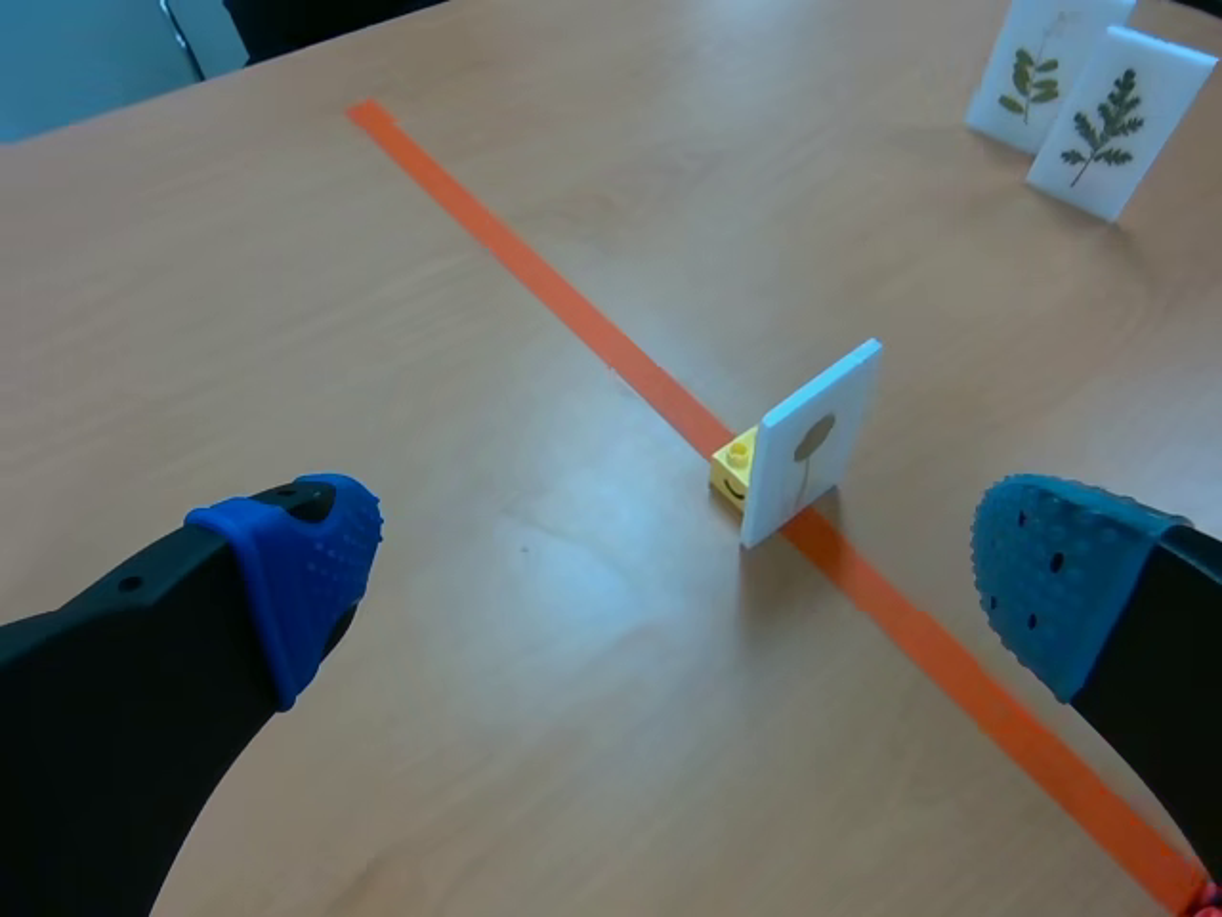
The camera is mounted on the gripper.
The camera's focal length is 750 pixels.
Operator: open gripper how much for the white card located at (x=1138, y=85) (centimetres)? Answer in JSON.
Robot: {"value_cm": 5.5}
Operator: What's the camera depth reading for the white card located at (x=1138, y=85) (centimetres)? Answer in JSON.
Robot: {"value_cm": 38.0}
